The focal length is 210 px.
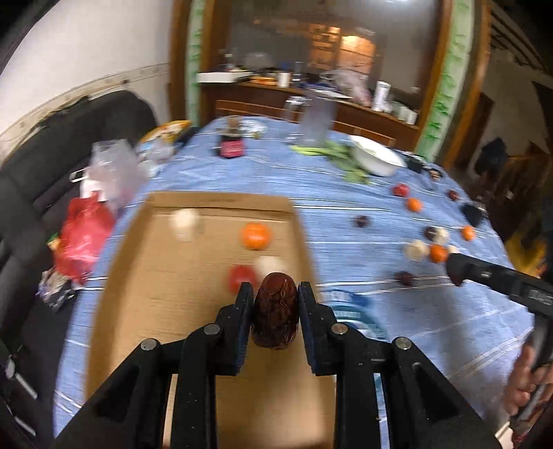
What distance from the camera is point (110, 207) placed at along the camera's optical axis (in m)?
0.55

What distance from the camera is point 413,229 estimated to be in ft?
1.11

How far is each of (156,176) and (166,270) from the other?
21.4 cm

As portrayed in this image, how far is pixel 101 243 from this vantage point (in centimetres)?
45.3

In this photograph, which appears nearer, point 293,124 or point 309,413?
point 309,413

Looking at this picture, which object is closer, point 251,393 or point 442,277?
point 251,393

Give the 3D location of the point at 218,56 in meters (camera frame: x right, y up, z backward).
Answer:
(-0.346, 1.069, -0.924)

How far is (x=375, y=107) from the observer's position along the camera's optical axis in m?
0.83

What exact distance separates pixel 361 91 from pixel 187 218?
1.02 m

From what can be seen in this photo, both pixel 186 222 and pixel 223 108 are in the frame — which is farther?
pixel 223 108

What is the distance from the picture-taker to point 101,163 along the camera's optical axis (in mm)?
457

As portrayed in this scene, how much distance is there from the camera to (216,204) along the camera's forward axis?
27.3cm

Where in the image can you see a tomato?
(240, 278)

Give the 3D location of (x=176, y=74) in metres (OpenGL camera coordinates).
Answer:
(-0.634, 1.012, -0.967)

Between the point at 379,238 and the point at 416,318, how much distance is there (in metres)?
0.14

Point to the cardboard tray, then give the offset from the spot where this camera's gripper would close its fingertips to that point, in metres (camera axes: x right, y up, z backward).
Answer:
(145,276), offset (-0.146, -0.015, -0.073)

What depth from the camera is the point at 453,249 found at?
0.969ft

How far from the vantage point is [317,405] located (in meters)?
0.14

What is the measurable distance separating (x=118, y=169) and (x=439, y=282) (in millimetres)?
839
